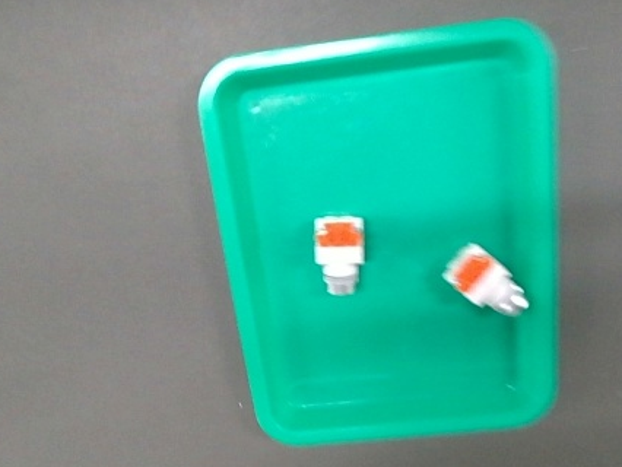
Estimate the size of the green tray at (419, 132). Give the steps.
Physical size: about 33.0 cm
Edges: (370, 39), (422, 435)
Apparent size = sqrt((422 - 370)^2 + (435 - 39)^2) = 399 px
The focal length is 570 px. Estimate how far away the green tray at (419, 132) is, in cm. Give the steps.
Depth = focal length * physical size / apparent size = 570 * 33.0 / 399 = 47.1 cm
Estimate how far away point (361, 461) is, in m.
0.549
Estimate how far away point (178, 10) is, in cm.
43.1
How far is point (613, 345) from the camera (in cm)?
50.0
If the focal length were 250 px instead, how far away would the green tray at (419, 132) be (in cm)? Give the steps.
Depth = focal length * physical size / apparent size = 250 * 33.0 / 399 = 20.7 cm
